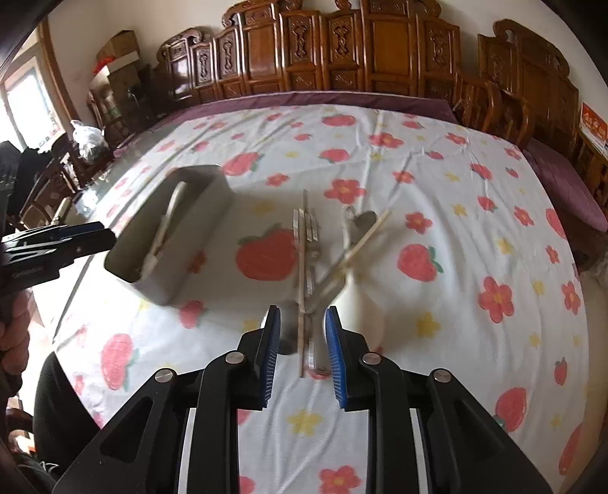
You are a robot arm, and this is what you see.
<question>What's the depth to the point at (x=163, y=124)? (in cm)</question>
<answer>I'd say 117.9 centimetres.</answer>
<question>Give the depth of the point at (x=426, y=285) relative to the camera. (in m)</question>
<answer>It's roughly 0.217 metres from the lens.</answer>
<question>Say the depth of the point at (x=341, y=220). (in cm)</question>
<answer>I'd say 28.3 centimetres.</answer>
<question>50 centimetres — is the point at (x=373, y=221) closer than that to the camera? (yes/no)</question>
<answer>Yes</answer>
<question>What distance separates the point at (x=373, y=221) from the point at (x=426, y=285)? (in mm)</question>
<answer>I get 95 millimetres.</answer>
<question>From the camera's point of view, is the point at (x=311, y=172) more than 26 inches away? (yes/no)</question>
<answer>No</answer>
